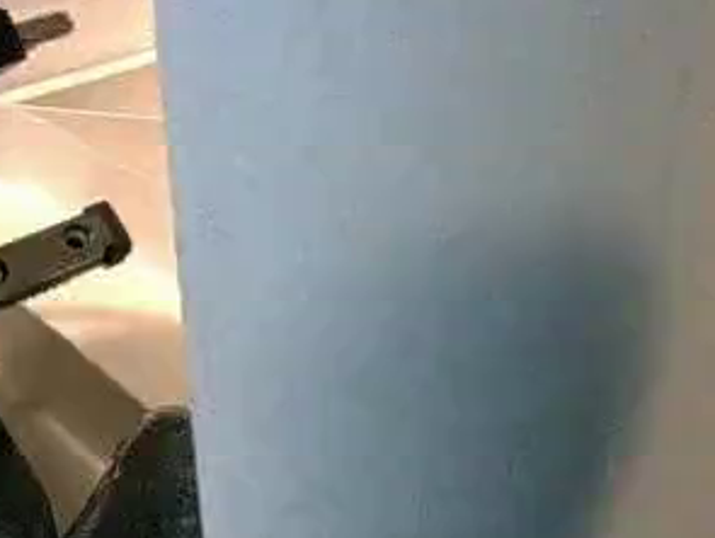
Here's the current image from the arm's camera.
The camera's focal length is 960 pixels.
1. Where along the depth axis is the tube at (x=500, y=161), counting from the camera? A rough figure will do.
5 centimeters.
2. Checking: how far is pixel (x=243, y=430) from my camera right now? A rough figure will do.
6 centimeters.
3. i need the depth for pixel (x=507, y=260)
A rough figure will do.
5 centimeters.
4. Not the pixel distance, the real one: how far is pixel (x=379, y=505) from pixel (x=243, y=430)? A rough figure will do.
1 centimeter.
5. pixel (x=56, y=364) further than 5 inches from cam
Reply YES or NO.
YES.
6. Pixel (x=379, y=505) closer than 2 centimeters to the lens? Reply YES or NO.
NO.
